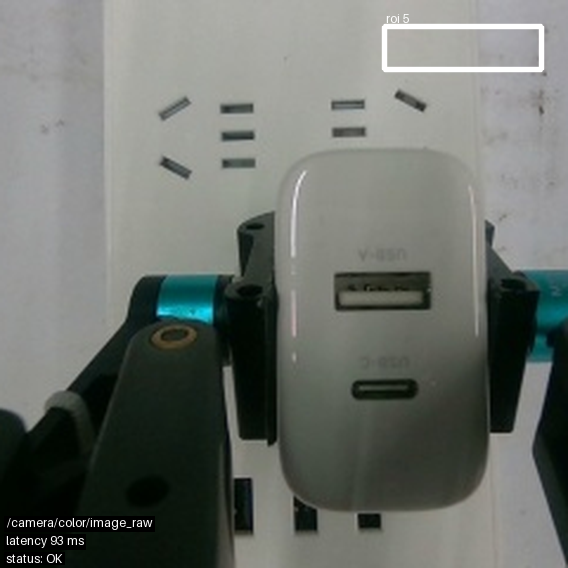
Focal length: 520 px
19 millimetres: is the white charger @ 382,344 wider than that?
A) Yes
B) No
A
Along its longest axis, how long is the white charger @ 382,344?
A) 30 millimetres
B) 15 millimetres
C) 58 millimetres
C
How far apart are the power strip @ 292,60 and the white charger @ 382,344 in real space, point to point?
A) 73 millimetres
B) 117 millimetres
A
